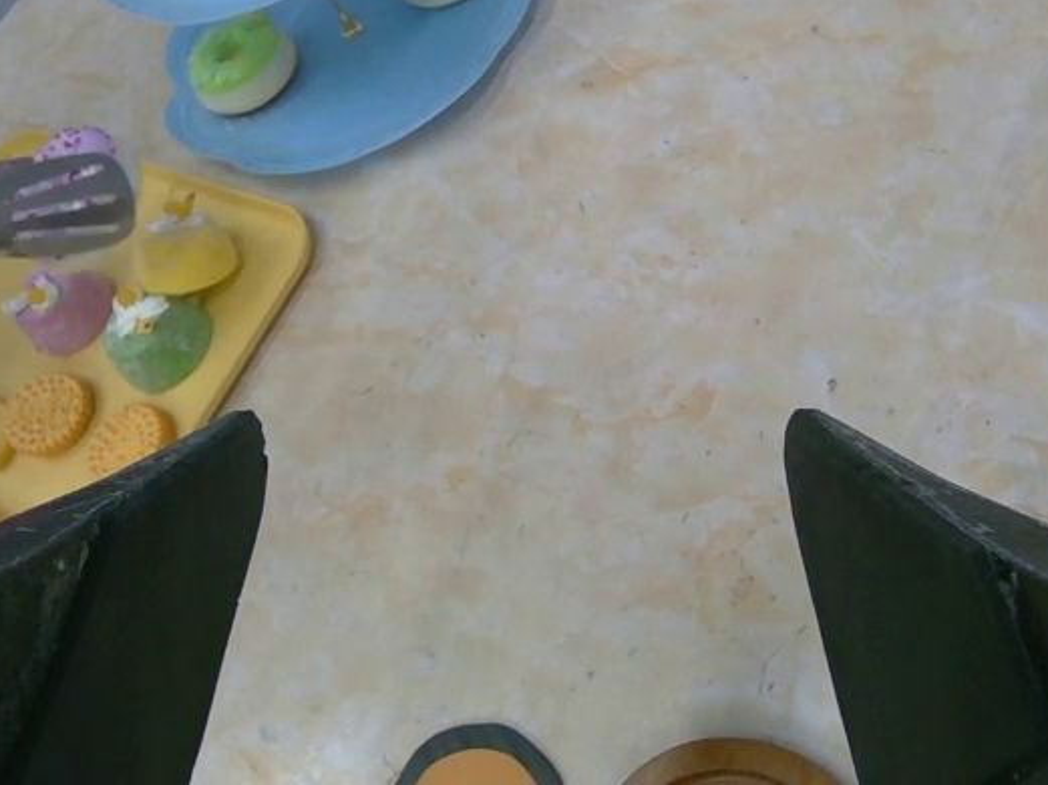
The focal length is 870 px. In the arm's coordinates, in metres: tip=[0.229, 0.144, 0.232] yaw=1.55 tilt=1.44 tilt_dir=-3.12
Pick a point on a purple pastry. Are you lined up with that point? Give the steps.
Purple pastry: pixel (65, 302)
Going straight down, the gripper lands at: (703, 663)
Offset right in the picture ≈ -0.337 m
Offset up in the picture ≈ 0.202 m
Picture right, in the arm's axes = (cos(yaw), sin(yaw)) = (cos(1.55), sin(1.55)) = (0.021, 1.000)
Picture up, in the arm's axes = (-sin(yaw), cos(yaw)) = (-1.000, 0.021)
Move = offset right · picture right + offset up · picture up = -0.337 · (0.021, 1.000) + 0.202 · (-1.000, 0.021) = (-0.209, -0.333) m
Goal = tip + move = (0.229, 0.144) + (-0.209, -0.333) = (0.020, -0.189) m
Distance to move = √((-0.209)² + (-0.333)²) = 0.393 m
Lined up (within 0.02 m)? 0.393 ≥ 0.02, so no
